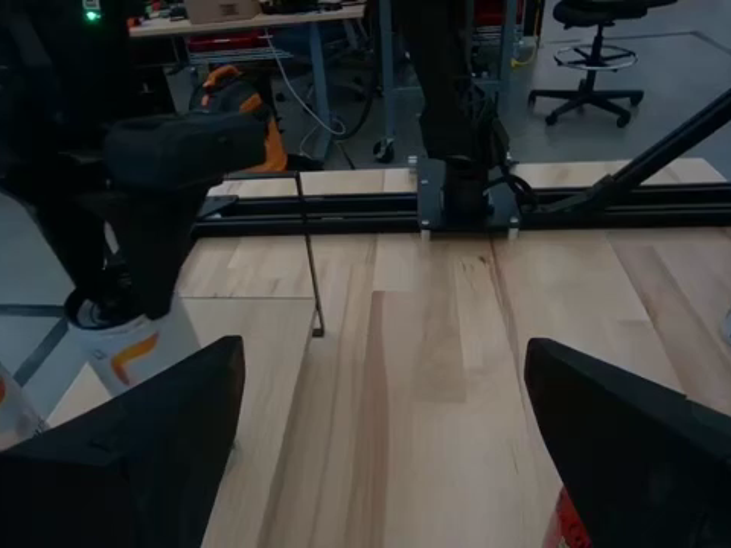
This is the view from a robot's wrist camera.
Query: How far from the camera would you say the spot at (320, 308) is? Tell me briefly.
Result: Roughly 52.0cm from the viewpoint.
Query: How far is the spot at (582, 324) from where the picture was taken? Tell me briefly.
Result: 48.6cm, roughly.
Query: Can you tell me which is farther away, the spot at (90, 423) or the spot at (454, 317)? Tell me briefly.
Result: The spot at (454, 317).
Query: the spot at (317, 82) or the spot at (608, 461) nearer to camera
Tell me briefly.
Result: The spot at (608, 461) is closer.
Query: Guess how far the spot at (8, 382) is from the lens. Tell me briefly.
Result: The spot at (8, 382) sits about 23.7cm away.
